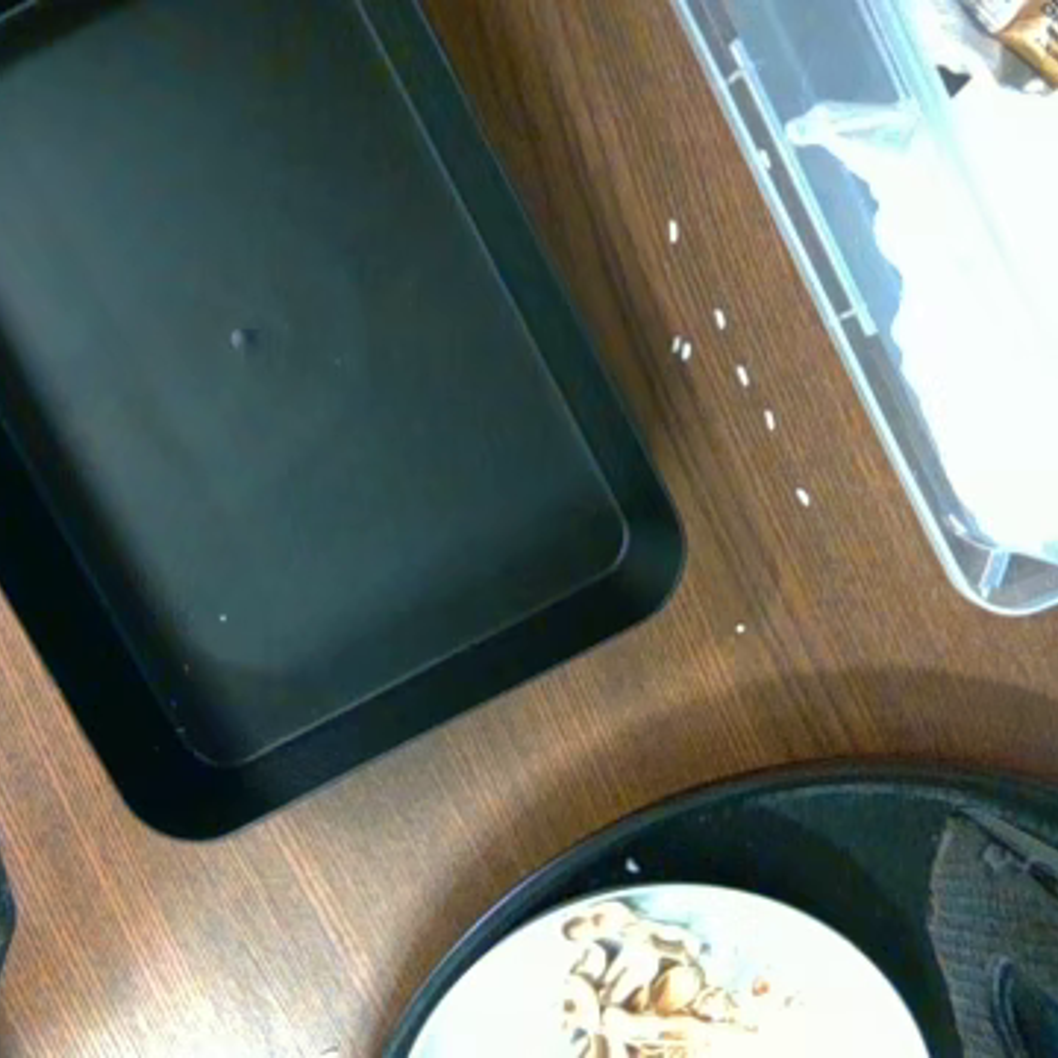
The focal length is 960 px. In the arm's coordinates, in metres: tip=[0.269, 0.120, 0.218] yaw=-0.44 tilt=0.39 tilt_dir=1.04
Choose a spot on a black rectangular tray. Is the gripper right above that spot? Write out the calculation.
Black rectangular tray: pixel (242, 412)
Spot straight below the gripper: (449, 586)
Error right in the picture ~ -0.069 m
Error up in the picture ~ 0.057 m
Picture right, in the arm's axes = (cos(yaw), sin(yaw)) = (cos(-0.44), sin(-0.44)) = (0.905, -0.426)
Picture up, in the arm's axes = (-sin(yaw), cos(yaw)) = (0.426, 0.905)
Move = error right * picture right + error up * picture up = -0.069 * (0.905, -0.426) + 0.057 * (0.426, 0.905) = (-0.038, 0.081) m
Goal = tip + move = (0.269, 0.120) + (-0.038, 0.081) = (0.231, 0.201) m
Distance to move = sqrt((-0.038)**2 + 0.081**2) = 0.089 m
Lined up (within 0.02 m)? 0.089 >= 0.02, so no
